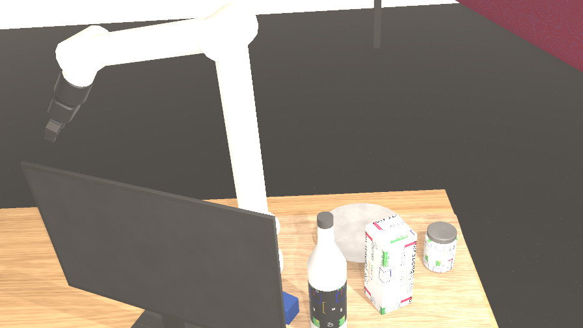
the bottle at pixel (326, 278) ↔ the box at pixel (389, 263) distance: 0.152 m
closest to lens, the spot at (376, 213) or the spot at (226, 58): the spot at (226, 58)
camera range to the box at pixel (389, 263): 1.090 m
